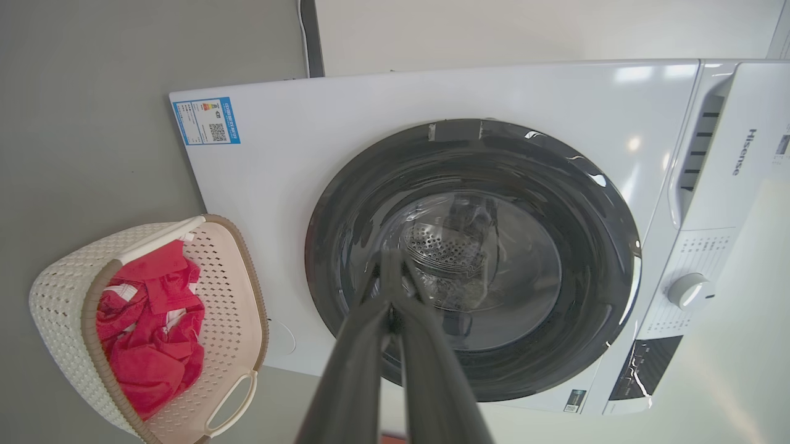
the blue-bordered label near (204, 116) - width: 0.064 m.
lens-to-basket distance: 0.285 m.
